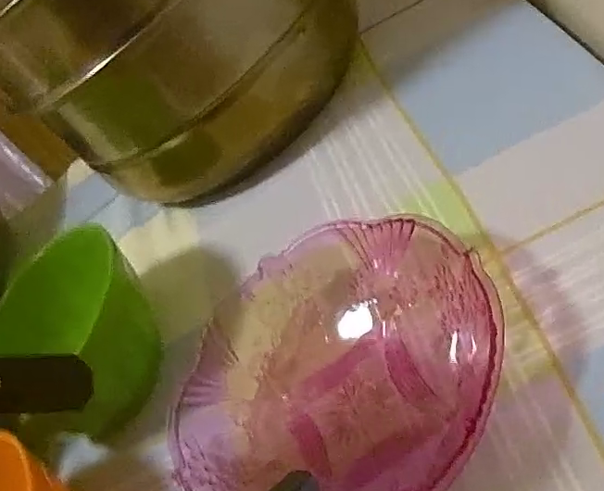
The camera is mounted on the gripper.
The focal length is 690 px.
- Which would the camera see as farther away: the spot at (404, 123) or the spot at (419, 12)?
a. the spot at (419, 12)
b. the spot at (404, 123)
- a.
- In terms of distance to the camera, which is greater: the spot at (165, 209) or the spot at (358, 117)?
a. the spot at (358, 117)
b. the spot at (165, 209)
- b.
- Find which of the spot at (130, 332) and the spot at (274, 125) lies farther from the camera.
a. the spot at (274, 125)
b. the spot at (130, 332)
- a.
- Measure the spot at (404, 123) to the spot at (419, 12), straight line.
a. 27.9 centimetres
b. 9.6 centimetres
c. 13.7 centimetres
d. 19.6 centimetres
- c.
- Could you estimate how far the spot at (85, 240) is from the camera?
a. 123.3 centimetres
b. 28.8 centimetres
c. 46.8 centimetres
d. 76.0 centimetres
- c.
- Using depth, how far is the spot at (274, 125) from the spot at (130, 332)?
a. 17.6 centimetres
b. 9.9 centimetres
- a.
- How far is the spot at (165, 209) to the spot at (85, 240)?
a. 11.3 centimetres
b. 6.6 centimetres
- a.
